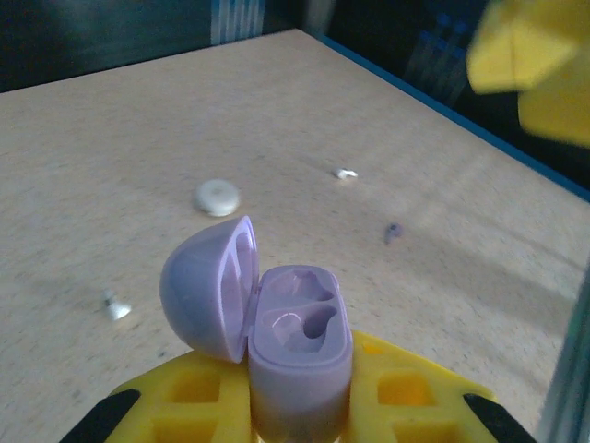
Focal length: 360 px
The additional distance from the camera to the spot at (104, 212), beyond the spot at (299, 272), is 290 millimetres.
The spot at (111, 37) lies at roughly 529 millimetres from the camera.
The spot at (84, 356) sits 285 millimetres from the camera.
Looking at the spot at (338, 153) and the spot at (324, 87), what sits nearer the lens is the spot at (338, 153).
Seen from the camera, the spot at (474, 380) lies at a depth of 343 millimetres.
